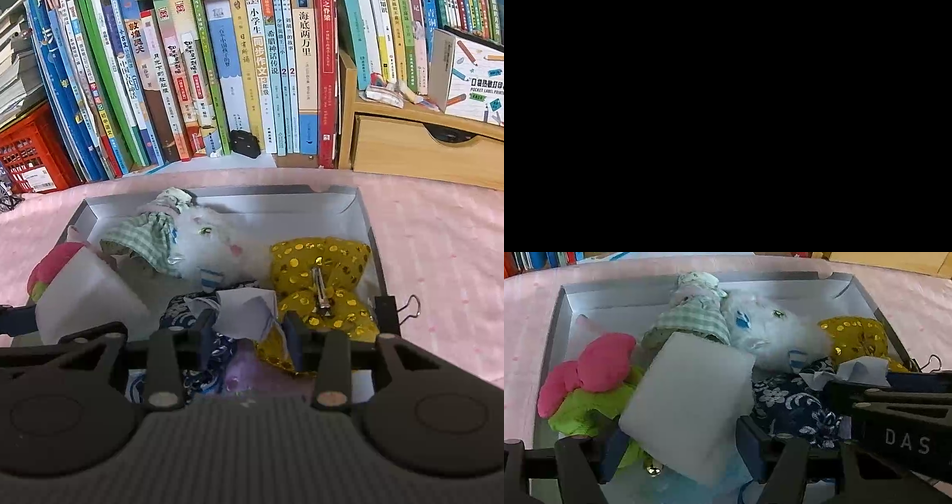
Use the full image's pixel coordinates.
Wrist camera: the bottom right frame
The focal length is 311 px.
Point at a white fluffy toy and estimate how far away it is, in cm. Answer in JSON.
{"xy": [769, 330], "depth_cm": 20.7}
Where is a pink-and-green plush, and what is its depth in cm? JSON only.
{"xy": [587, 388], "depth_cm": 15.8}
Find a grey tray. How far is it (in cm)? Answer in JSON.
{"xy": [603, 298], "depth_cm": 27.4}
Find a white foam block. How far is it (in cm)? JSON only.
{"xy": [686, 406], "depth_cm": 13.6}
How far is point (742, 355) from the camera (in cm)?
15.0
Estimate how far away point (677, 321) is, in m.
0.195
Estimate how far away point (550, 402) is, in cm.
16.3
